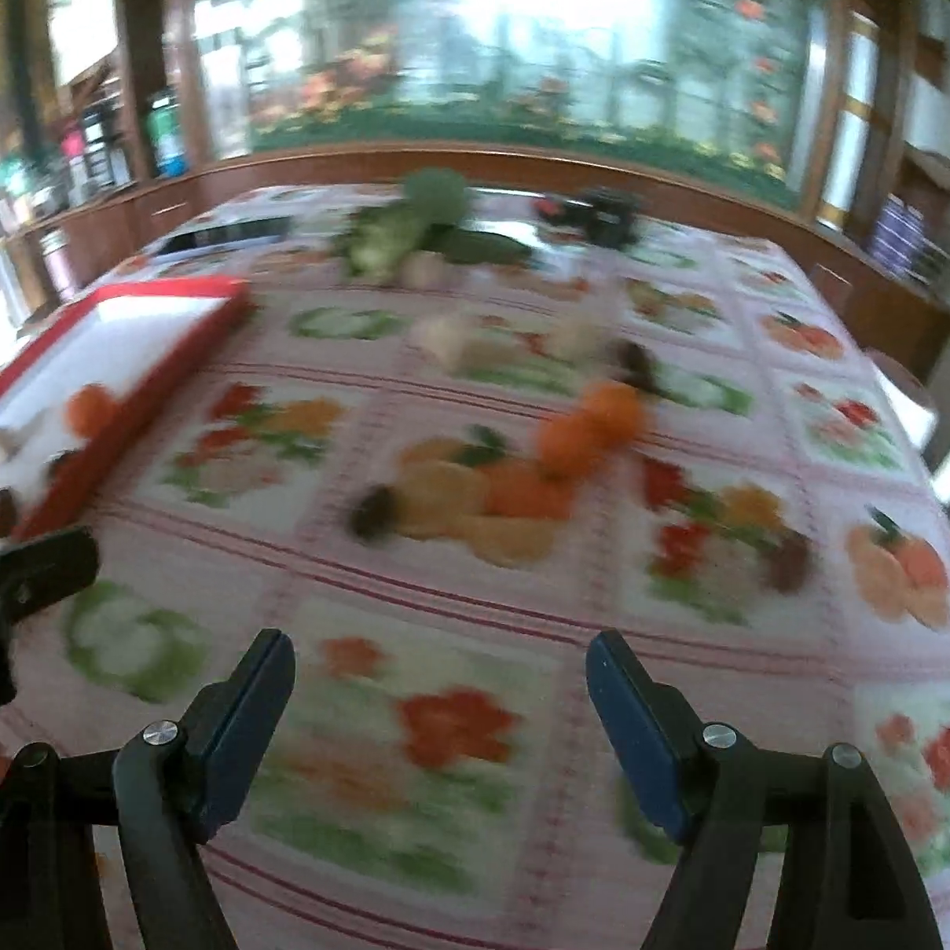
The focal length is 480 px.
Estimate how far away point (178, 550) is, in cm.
19.9
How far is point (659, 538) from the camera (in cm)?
20.2
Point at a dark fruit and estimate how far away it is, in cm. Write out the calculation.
Location: (375, 515)
Endpoints: (355, 536), (395, 496)
Apparent span = sqrt((395 - 355)**2 + (536 - 496)**2) = 57 px
Actual span ~ 2.6 cm
Distance = focal length * actual span / apparent span = 480 * 2.6 / 57 = 21.9 cm
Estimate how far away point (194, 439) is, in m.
0.246
